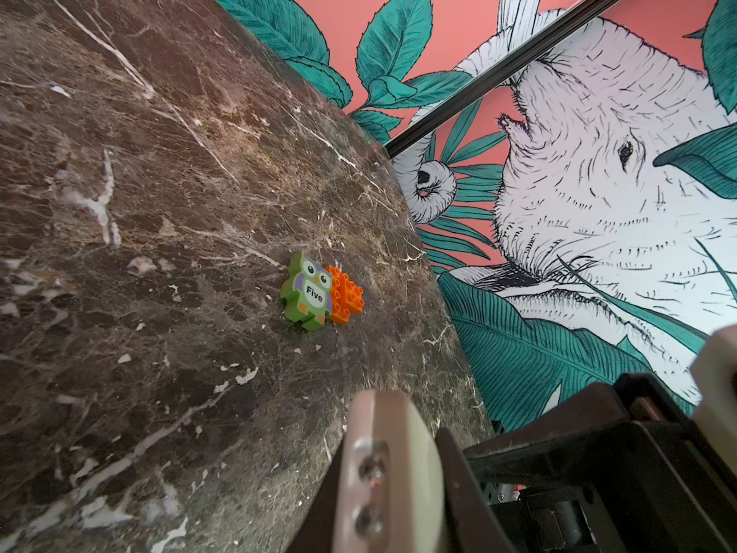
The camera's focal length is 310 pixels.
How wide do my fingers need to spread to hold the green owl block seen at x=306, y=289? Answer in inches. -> 2.1in
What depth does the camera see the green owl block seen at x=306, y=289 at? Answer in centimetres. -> 31.1cm
